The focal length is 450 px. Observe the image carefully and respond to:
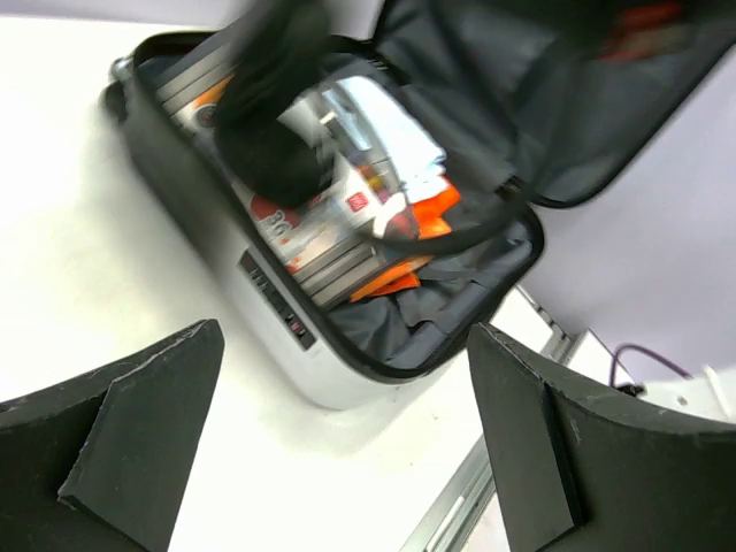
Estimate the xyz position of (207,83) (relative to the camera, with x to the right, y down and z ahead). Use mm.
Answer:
(-143, -185, 421)

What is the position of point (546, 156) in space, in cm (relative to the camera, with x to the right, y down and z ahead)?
(27.7, -18.2, 66.4)

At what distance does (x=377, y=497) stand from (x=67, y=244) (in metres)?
0.363

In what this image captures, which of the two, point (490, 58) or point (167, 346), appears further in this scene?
point (490, 58)

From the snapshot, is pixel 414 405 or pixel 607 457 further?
pixel 414 405

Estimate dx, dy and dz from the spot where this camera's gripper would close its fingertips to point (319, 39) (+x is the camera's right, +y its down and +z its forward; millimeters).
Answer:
(-21, -174, 144)

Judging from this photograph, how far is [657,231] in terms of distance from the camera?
0.653 metres

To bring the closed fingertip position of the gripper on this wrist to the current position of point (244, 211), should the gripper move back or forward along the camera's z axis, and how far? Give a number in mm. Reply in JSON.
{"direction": "forward", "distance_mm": 220}

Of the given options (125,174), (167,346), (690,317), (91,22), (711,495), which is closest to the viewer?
(711,495)

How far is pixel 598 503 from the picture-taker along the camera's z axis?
0.226 ft

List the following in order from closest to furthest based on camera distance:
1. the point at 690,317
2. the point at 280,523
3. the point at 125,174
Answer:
the point at 280,523
the point at 125,174
the point at 690,317

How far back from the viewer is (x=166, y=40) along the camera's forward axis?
427mm

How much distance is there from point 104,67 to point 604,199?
703mm

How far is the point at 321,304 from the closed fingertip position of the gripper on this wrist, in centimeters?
26.2

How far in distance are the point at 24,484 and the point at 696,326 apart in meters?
0.822

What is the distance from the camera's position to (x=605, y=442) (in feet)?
0.217

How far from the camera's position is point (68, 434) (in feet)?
0.244

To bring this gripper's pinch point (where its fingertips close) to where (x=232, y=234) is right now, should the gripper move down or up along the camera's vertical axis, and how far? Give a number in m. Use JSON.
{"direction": "up", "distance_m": 0.056}

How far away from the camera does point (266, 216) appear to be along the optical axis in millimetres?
413

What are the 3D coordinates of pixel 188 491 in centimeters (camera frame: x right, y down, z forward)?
(-13.1, 16.2, 34.3)

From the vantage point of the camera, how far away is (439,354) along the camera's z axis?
1.287 feet

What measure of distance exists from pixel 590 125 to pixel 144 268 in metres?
0.575

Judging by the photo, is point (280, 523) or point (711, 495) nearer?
point (711, 495)

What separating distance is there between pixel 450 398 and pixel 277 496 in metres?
0.238

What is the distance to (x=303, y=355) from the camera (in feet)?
1.289

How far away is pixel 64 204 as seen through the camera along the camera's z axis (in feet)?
1.366

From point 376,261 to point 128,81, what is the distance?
274mm
